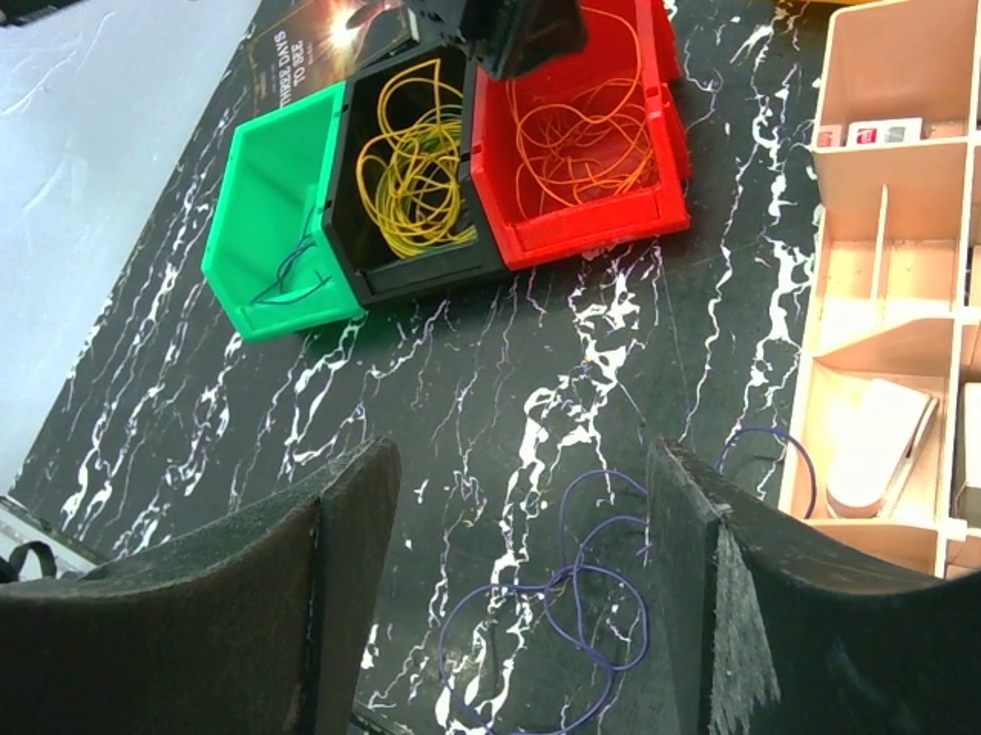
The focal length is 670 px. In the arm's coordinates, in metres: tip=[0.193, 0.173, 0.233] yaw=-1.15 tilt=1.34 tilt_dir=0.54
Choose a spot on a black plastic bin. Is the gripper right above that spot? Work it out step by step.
Black plastic bin: at (387, 279)
Going straight down, the gripper lands at: (740, 576)
Offset right in the picture ≈ -0.207 m
Offset up in the picture ≈ 0.211 m
Picture right, in the arm's axes = (cos(yaw), sin(yaw)) = (cos(-1.15), sin(-1.15)) = (0.408, -0.913)
Picture up, in the arm's axes = (-sin(yaw), cos(yaw)) = (0.913, 0.408)
Move = offset right · picture right + offset up · picture up = -0.207 · (0.408, -0.913) + 0.211 · (0.913, 0.408) = (0.108, 0.275) m
New position = tip + move = (0.193, 0.173) + (0.108, 0.275) = (0.301, 0.448) m
Length of the move = √(0.108² + 0.275²) = 0.295 m
Lined up (within 0.02 m)? 0.295 ≥ 0.02, so no
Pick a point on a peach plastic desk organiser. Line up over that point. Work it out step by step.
Peach plastic desk organiser: at (946, 199)
Going straight down, the gripper lands at: (740, 576)
Offset right in the picture ≈ 0.126 m
Offset up in the picture ≈ 0.151 m
Picture right, in the arm's axes = (cos(yaw), sin(yaw)) = (cos(-1.15), sin(-1.15)) = (0.408, -0.913)
Picture up, in the arm's axes = (-sin(yaw), cos(yaw)) = (0.913, 0.408)
Move = offset right · picture right + offset up · picture up = 0.126 · (0.408, -0.913) + 0.151 · (0.913, 0.408) = (0.189, -0.053) m
New position = tip + move = (0.193, 0.173) + (0.189, -0.053) = (0.382, 0.120) m
Length of the move = √(0.189² + (-0.053)²) = 0.196 m
Lined up before the move (within 0.02 m)? 0.196 ≥ 0.02, so no
